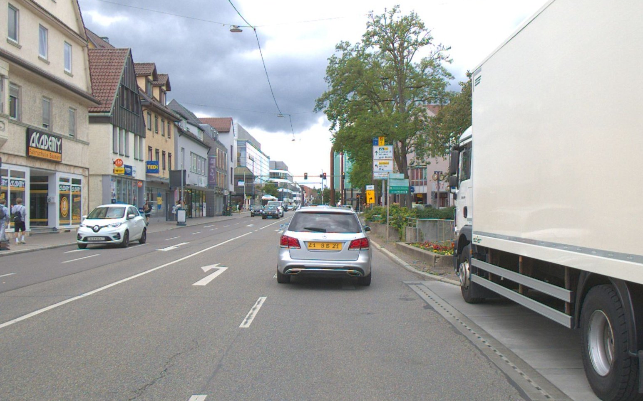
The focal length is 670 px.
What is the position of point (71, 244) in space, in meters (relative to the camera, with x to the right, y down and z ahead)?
(-9.90, 1.66, 26.88)

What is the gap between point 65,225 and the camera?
34.9 m

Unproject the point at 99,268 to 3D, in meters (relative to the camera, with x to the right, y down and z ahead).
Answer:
(-5.29, 1.54, 16.10)

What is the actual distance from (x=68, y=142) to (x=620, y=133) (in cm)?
3385

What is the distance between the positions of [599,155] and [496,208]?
3219 millimetres

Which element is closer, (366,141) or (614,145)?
(614,145)

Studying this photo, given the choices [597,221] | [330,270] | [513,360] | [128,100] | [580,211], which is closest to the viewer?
[597,221]

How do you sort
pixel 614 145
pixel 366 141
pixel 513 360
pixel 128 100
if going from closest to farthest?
1. pixel 614 145
2. pixel 513 360
3. pixel 128 100
4. pixel 366 141

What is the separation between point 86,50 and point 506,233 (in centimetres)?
3423

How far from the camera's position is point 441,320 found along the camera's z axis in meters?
9.20

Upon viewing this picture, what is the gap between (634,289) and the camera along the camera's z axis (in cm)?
492

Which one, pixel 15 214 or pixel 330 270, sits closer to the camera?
pixel 330 270

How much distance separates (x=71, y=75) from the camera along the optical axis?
117 ft

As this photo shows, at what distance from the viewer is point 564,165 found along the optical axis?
6.18 metres

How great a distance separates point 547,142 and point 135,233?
21.4m

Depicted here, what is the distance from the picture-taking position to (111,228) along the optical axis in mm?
24707

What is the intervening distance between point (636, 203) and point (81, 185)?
3590 centimetres

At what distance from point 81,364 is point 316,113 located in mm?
49365

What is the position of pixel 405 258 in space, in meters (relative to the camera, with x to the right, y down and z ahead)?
(2.39, 1.58, 19.10)

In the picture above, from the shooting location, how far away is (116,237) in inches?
978

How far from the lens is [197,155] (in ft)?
239

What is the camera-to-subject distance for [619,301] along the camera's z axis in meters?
5.19

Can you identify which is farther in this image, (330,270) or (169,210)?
(169,210)
